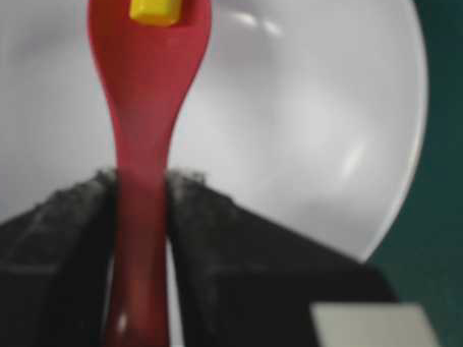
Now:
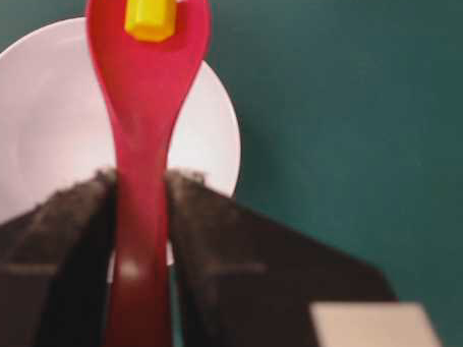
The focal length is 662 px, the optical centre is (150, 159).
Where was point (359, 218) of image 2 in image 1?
out of view
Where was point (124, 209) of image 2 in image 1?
moved
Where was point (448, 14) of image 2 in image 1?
out of view
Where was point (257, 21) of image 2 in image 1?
out of view
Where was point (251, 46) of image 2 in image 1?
out of view
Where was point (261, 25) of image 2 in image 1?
out of view
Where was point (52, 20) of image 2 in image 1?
out of view
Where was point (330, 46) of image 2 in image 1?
out of view
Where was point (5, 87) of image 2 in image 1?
out of view
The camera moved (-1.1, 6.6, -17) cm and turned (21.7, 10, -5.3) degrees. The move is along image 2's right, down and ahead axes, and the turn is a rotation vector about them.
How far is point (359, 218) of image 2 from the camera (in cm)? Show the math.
Same point in image 1: out of view, so can't triangulate
Depth ≈ 42.7 cm
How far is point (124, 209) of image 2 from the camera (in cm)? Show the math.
Same point in image 1: it moved, so can't triangulate
Depth ≈ 16.1 cm
